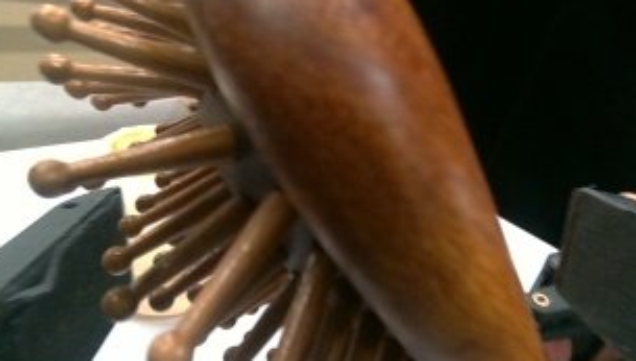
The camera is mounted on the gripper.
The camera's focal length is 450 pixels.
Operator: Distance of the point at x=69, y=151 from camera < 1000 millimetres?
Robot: Yes.
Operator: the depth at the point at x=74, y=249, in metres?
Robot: Looks like 0.069 metres.
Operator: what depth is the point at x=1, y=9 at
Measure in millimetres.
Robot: That's 1241 millimetres.
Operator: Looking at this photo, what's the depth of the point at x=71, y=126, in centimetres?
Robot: Approximately 162.9 centimetres.
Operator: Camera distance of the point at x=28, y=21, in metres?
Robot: Approximately 1.297 metres.
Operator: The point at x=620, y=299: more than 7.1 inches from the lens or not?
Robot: No.
